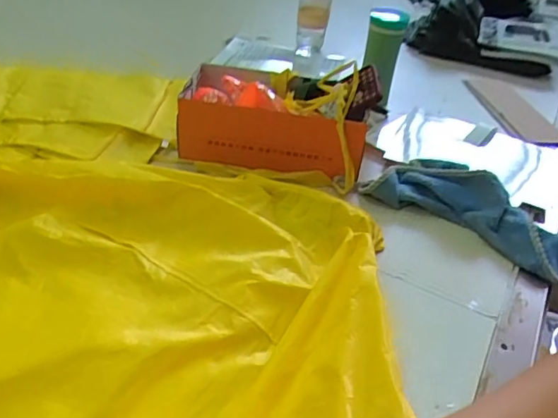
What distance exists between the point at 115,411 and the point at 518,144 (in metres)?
1.013

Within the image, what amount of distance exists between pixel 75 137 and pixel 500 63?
1.321 m

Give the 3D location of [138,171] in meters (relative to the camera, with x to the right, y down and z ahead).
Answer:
(-0.191, -0.051, 0.707)

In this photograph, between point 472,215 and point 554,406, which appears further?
point 472,215

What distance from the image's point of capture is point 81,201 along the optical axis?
682 millimetres

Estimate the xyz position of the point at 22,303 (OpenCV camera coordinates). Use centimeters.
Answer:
(-27.8, 10.3, 56.2)

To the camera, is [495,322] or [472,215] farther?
[472,215]

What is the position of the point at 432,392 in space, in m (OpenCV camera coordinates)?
(0.165, 0.198, 0.558)

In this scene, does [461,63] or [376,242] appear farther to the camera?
[461,63]

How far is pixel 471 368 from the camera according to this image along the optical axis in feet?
1.971

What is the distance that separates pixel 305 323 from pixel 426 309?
6.78 inches

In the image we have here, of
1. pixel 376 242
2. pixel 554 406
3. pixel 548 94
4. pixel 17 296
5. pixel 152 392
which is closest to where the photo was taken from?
pixel 554 406

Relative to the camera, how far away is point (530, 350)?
0.631m

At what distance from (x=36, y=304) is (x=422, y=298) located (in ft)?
1.526

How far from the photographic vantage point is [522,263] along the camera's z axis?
764mm

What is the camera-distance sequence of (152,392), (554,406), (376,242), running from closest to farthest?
(554,406) < (152,392) < (376,242)

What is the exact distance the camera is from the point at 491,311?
68.3 centimetres

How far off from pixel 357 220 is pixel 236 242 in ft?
0.580

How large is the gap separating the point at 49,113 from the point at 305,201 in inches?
18.27

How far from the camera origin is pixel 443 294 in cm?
70.2

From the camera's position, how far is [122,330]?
0.550 meters

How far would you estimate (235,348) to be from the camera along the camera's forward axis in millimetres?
564

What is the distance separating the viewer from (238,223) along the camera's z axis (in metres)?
0.689
